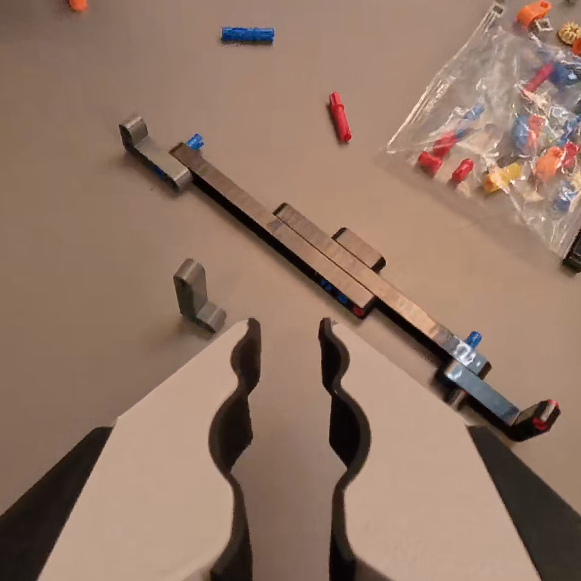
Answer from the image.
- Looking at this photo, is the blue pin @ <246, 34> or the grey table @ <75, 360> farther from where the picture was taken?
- That's the blue pin.
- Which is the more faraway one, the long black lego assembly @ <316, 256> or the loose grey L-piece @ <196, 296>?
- The long black lego assembly, by depth.
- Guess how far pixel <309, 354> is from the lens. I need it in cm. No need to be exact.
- It's about 19 centimeters away.
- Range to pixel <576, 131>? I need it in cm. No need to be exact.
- Its depth is about 25 centimeters.
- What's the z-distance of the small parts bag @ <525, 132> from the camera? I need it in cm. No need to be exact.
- 25 centimeters, roughly.
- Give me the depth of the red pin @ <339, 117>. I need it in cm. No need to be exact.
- That's 24 centimeters.
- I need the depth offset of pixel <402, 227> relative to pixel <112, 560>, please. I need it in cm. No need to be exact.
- 16 centimeters more distance.
